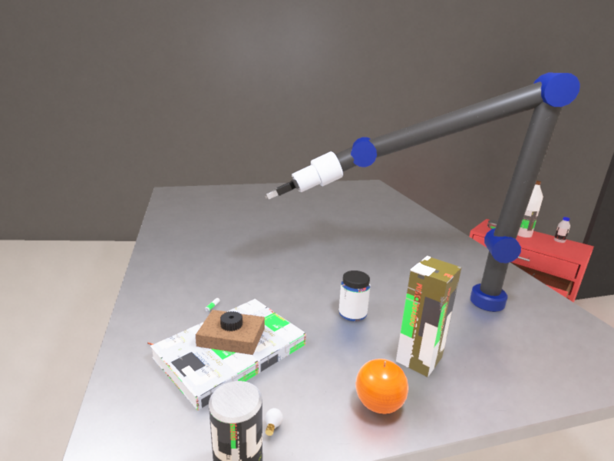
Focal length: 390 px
[request] How far is the box at (427, 314) from me, looking through this camera? Give it in cm. Roughly is fine. Tell me briefly.
[reply] Approximately 66 centimetres.
[request] Hey, which is nearer the camera, the bulb at (272, 420) or point (343, 309)? Answer in a sentence.
[reply] The bulb at (272, 420) is in front.
[request] Which one is more distant from the lens: the jar at (354, 295) or the can at (236, 422)? Answer in a sentence.
[reply] I think the jar.
[request] What's the range from the camera to point (222, 456)? Give it in cm. Roughly is fine. Tell me briefly.
[reply] Close to 48 centimetres.
